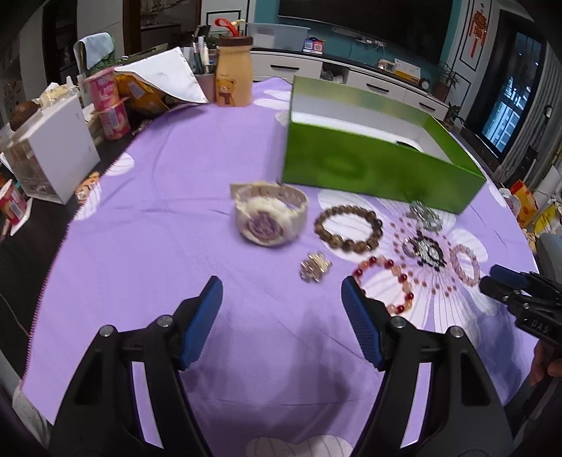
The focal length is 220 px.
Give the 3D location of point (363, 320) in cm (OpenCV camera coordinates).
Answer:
(3.5, 4.2, 8.2)

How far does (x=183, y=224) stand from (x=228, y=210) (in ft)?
0.144

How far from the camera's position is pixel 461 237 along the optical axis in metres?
0.215

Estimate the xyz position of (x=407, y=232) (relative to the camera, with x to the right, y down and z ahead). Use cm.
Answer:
(14.0, 1.0, 20.8)

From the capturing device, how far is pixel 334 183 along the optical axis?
0.741 feet

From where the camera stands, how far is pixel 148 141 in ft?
0.863

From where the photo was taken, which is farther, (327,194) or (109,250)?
(327,194)

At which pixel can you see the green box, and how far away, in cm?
(369, 169), 20.6 cm

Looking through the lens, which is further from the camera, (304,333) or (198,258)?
(198,258)

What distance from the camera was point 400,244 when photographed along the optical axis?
197 millimetres

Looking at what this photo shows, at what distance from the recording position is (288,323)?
14.2cm

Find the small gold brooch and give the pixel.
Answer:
(315,266)

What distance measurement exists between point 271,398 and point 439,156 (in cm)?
41.0

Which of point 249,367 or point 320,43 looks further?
point 320,43

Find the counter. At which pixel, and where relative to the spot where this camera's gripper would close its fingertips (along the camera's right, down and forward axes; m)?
(169, 246), offset (-0.096, -0.014, 0.037)

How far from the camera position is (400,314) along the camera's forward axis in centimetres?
15.0

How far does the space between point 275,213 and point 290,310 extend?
0.234 feet

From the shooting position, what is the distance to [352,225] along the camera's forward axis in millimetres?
204

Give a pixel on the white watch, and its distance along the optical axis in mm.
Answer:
(269, 220), 158 mm

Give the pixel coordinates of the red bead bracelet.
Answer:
(385, 287)

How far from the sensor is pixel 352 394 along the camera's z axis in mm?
110

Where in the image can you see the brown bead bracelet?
(348, 228)

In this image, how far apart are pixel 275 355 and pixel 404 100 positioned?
2.227 m
